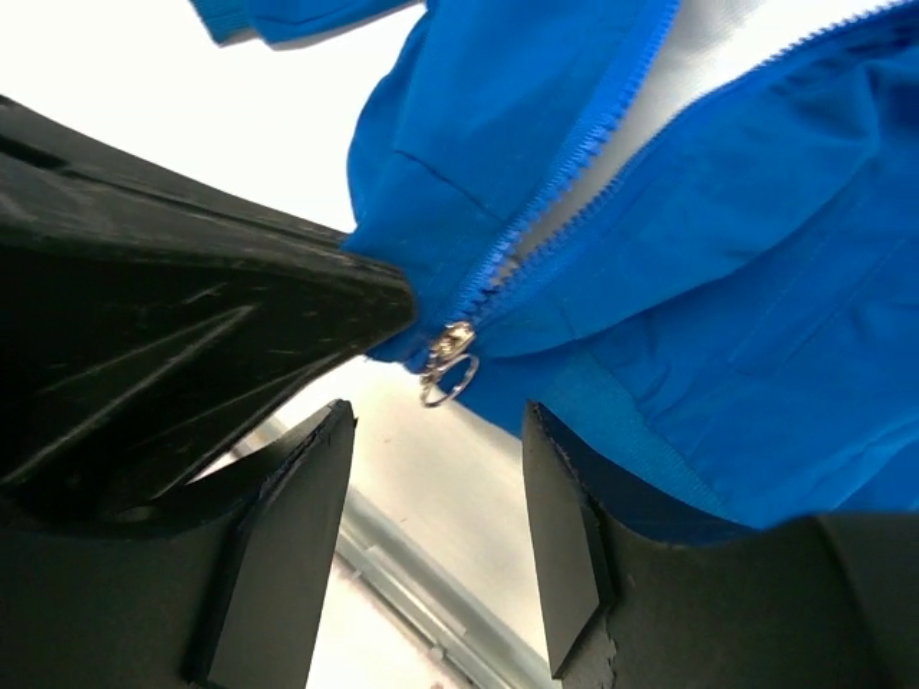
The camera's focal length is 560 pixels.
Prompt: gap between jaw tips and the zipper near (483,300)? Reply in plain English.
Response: The zipper near (483,300) lies roughly 3.3 centimetres from the fingertips.

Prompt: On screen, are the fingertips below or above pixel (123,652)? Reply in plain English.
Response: The fingertips appear above pixel (123,652) in the photo.

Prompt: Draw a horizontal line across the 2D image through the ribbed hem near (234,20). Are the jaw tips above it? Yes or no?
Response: No.

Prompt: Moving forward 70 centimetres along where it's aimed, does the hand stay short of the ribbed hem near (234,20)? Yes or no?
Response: no

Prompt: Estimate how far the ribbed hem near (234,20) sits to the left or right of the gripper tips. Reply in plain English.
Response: To be in line with the ribbed hem near (234,20), the fingertips should slide 14.3 centimetres left.

